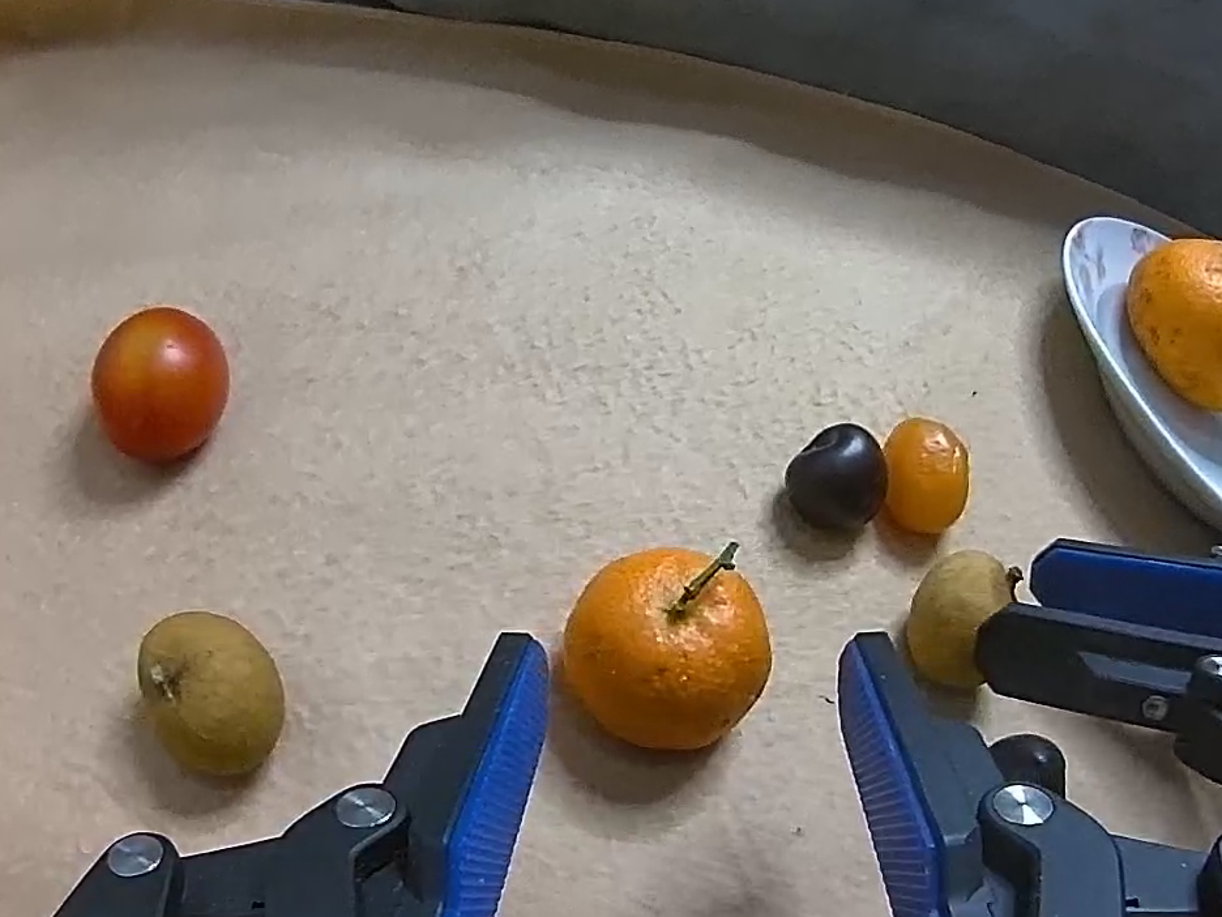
### With the camera turned upside down around its lens axis, which side of the red tomato at (162,376) would the dark fruit at (837,477) be on, right or left?
A) left
B) right
A

### On the horizontal interval spanning the centers of the dark fruit at (837,477) and the red tomato at (162,376), which end, right or left, is the red tomato at (162,376) at?
A) right
B) left
B

